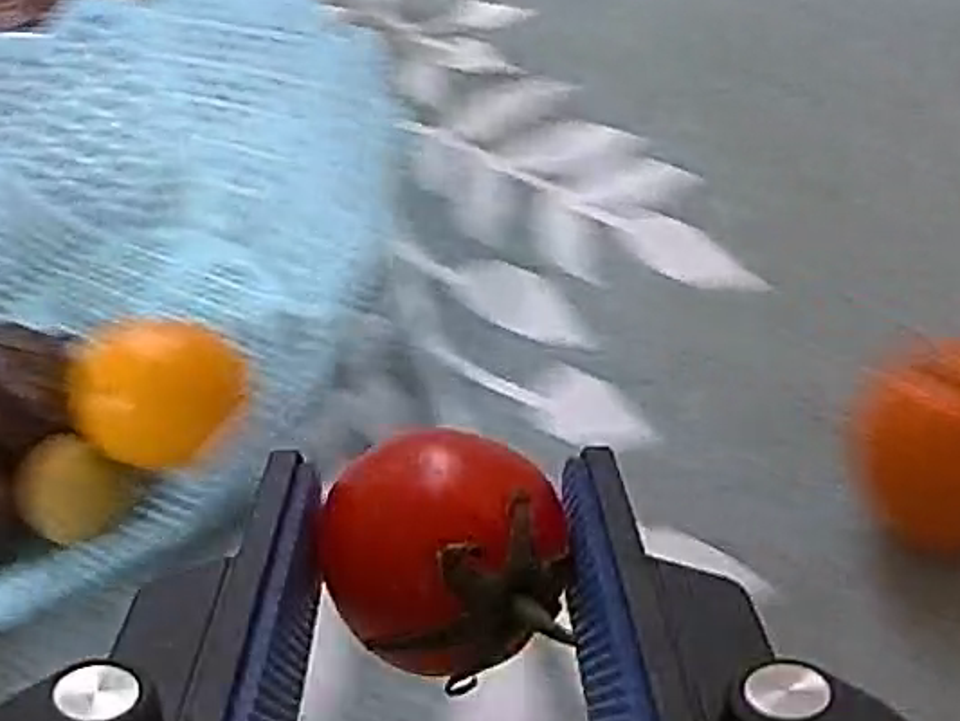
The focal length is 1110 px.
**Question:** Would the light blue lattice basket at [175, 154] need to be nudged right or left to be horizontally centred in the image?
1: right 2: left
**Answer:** 1

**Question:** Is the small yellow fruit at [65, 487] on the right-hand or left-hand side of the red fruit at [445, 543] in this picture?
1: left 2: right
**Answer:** 1

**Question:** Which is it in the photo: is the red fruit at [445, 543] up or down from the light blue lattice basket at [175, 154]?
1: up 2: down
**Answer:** 2

